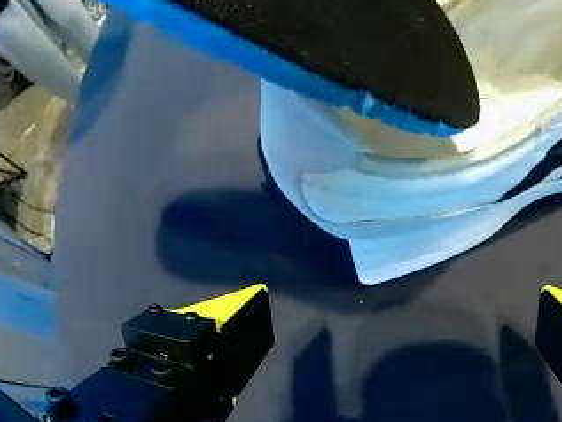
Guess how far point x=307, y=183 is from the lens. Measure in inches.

Approximately 4.6 in.

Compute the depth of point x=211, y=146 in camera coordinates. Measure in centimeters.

Approximately 25.5 cm.

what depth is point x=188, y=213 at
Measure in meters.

Approximately 0.241 m.

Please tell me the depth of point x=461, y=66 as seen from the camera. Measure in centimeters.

Approximately 8.8 cm.

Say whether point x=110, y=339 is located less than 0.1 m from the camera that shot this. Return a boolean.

False

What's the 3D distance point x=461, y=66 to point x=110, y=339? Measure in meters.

Approximately 0.261 m.

